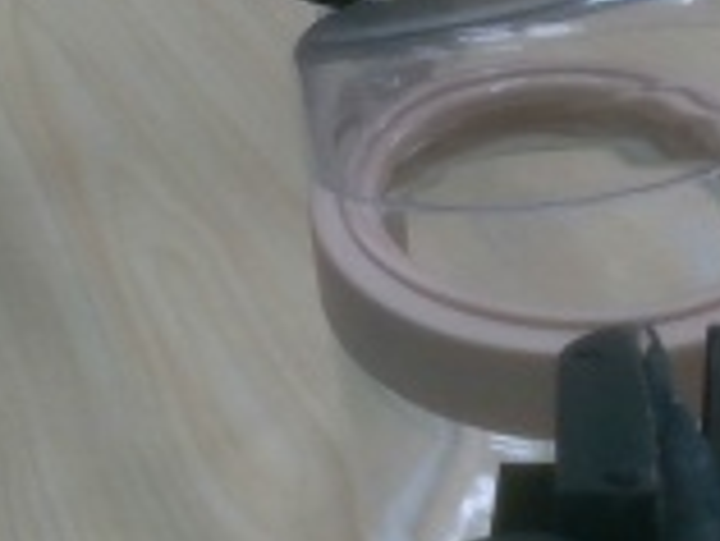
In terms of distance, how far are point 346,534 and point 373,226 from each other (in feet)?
0.321

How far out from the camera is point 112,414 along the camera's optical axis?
0.257 m

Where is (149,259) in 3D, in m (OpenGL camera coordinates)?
(-0.058, 0.003, -0.305)

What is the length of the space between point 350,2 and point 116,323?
0.445ft

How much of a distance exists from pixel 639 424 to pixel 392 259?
0.060 m

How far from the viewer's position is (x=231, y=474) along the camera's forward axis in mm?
237

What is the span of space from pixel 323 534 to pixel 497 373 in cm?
11.4

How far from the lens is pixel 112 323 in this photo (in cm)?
28.4

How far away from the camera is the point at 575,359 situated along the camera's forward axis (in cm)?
9.4

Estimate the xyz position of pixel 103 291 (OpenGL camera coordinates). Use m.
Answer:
(-0.068, -0.006, -0.295)

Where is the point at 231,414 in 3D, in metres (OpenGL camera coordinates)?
(-0.030, -0.035, -0.252)

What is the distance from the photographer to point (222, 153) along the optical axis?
0.349 metres

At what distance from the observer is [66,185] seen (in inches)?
13.40

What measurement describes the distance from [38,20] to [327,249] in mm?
334

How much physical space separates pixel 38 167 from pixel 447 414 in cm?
25.5

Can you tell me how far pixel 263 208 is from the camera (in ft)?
1.058

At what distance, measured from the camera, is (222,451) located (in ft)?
0.795

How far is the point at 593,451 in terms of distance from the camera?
78 mm
